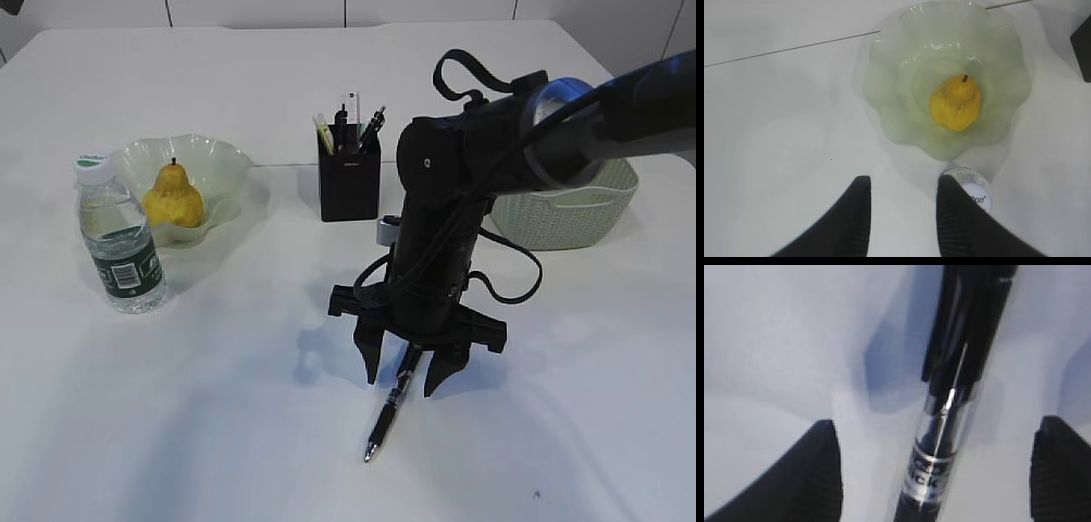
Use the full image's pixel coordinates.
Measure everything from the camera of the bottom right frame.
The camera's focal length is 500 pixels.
**Question:** In the image from the wrist camera, what shift lines the gripper up on the pen at 961,368 (cm)? Format: JSON Count right and up as positive.
**Answer:** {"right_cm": 0.7, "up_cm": 1.6}

**Question:** The pen at 961,368 — depth (cm)? Format: JSON
**Answer:** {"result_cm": 11.7}

